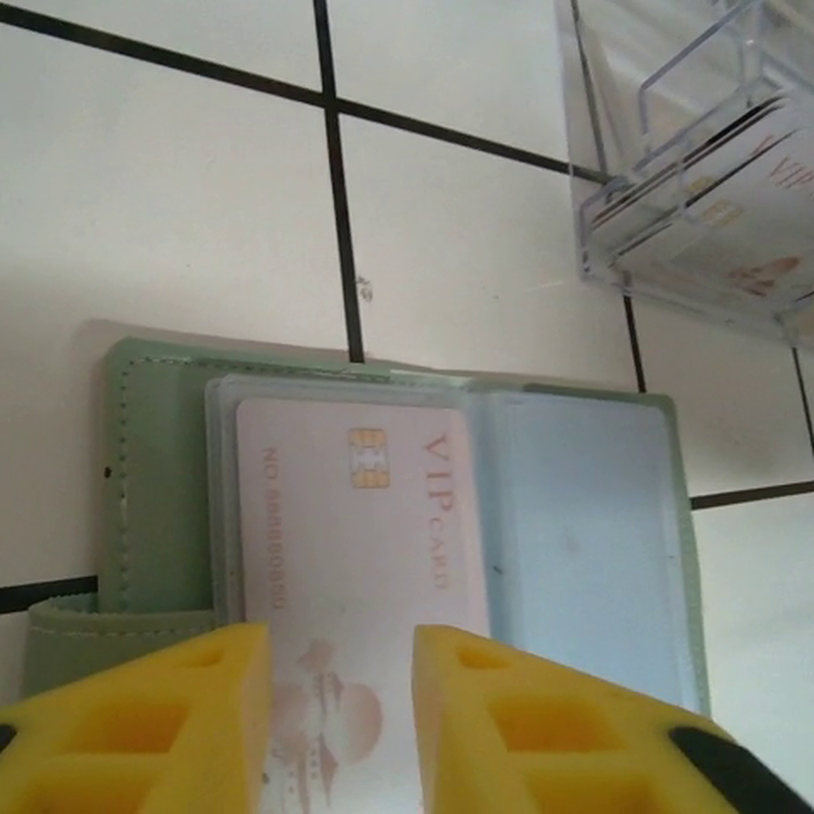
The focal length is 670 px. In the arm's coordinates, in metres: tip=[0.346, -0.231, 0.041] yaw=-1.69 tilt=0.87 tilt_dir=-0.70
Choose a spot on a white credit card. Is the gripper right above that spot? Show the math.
White credit card: at (360, 507)
Where the gripper would land: (272, 642)
Offset right in the image ≈ 0.017 m
Offset up in the image ≈ 0.023 m
Image right, in the arm's axes = (cos(yaw), sin(yaw)) = (cos(-1.69), sin(-1.69)) = (-0.119, -0.993)
Image up, in the arm's axes = (-sin(yaw), cos(yaw)) = (0.993, -0.119)
Move = offset right * image right + offset up * image up = 0.017 * (-0.119, -0.993) + 0.023 * (0.993, -0.119) = (0.021, -0.020) m
Target = tip + move = (0.346, -0.231) + (0.021, -0.020) = (0.367, -0.251) m
Length of the move = sqrt(0.021^2 + (-0.020)^2) = 0.029 m
Lined up (within 0.02 m)? 0.029 >= 0.02, so no
